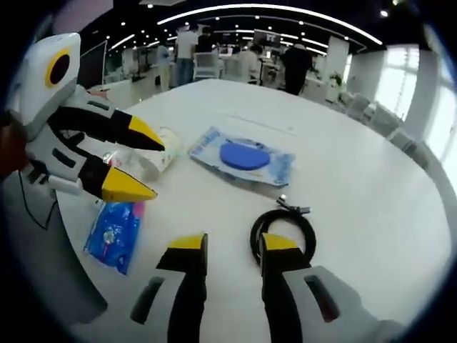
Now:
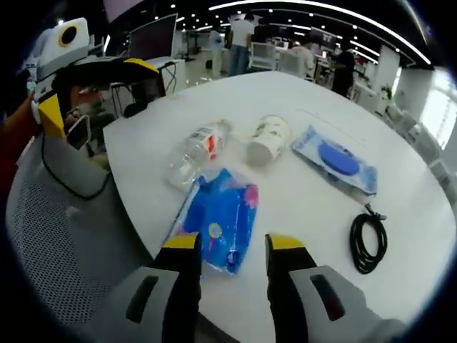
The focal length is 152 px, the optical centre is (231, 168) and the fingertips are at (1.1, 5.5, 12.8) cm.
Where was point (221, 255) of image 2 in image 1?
[113, 258]
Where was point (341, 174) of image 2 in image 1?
[243, 170]
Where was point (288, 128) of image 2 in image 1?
[177, 136]
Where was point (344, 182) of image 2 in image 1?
[243, 179]
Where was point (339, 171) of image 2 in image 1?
[240, 168]
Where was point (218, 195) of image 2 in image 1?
[109, 210]
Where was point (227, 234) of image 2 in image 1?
[118, 241]
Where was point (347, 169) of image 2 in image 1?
[251, 164]
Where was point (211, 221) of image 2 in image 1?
[106, 230]
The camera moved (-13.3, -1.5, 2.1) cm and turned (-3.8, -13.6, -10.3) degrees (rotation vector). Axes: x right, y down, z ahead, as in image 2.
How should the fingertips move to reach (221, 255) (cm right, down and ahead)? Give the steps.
Match in image 1: (113, 258)
Lens distortion: too large to triangulate
Estimated depth: about 15.6 cm
Right of the camera: about -1.2 cm
Down from the camera: about 10.1 cm
Offset = (right, down, depth) - fingertips = (-1.2, 10.1, 15.6) - (1.1, 5.5, 12.8) = (-2.3, 4.6, 2.8) cm
Between the fingers? no
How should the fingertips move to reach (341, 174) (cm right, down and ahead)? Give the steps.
Match in image 1: (243, 170)
Lens distortion: too large to triangulate
Estimated depth: about 24.5 cm
Right of the camera: about 22.0 cm
Down from the camera: about 1.1 cm
Offset = (right, down, depth) - fingertips = (22.0, 1.1, 24.5) - (1.1, 5.5, 12.8) = (20.9, -4.4, 11.7) cm
Between the fingers? no
